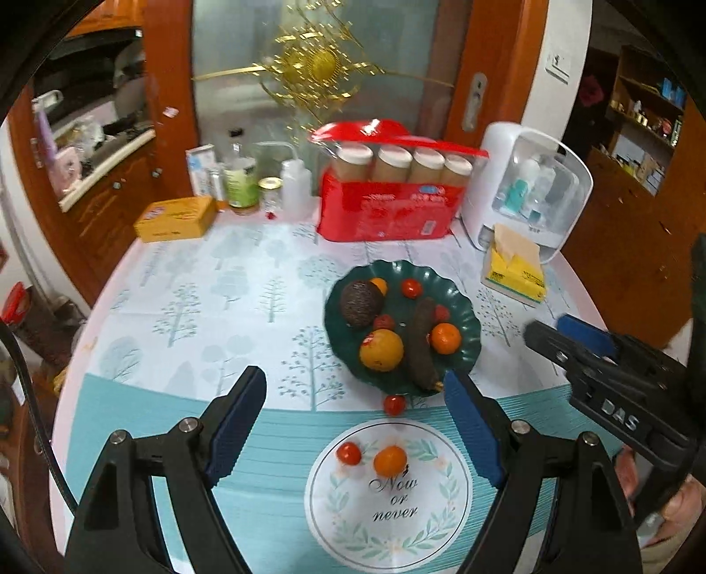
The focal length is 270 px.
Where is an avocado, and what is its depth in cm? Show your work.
Pixel: (361, 300)
Opposite edges: (346, 320), (373, 285)
Apparent size = sqrt((373 - 346)^2 + (320 - 285)^2) = 44 px
True size: about 6.3 cm
Depth = focal length * true size / apparent size = 270 * 6.3 / 44 = 38.7 cm
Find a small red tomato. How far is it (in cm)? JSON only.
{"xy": [349, 453], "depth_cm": 26.7}
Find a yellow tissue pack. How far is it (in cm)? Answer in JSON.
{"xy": [513, 272], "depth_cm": 44.6}
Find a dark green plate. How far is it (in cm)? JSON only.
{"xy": [344, 339], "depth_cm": 36.6}
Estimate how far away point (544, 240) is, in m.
0.48
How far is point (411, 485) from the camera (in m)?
0.26
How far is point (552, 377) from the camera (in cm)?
36.6
